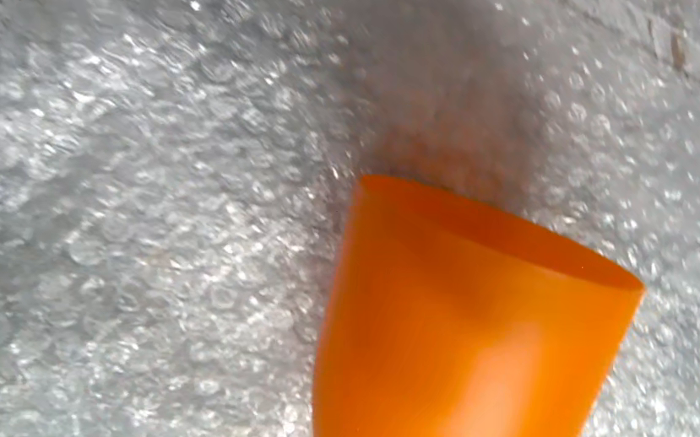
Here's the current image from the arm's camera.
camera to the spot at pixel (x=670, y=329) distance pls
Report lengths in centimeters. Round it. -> 21 centimeters.
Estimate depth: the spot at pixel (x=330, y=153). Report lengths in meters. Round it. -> 0.20 meters.
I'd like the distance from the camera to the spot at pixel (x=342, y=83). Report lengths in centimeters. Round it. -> 19 centimeters.
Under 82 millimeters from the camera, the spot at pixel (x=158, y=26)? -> No.
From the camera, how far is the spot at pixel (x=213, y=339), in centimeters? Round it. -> 21 centimeters.
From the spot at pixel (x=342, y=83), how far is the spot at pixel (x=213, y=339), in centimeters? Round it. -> 9 centimeters.
